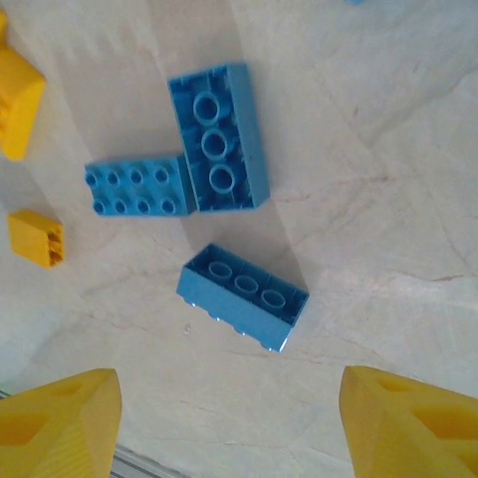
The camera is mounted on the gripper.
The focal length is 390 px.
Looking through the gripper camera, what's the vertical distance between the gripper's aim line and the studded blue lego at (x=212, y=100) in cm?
5.2cm up
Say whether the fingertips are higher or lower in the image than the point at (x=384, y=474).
Higher
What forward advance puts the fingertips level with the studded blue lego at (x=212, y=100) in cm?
About 11.5cm
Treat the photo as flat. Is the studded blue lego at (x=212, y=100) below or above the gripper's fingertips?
Above
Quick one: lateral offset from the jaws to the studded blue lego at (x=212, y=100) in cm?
0.6cm left
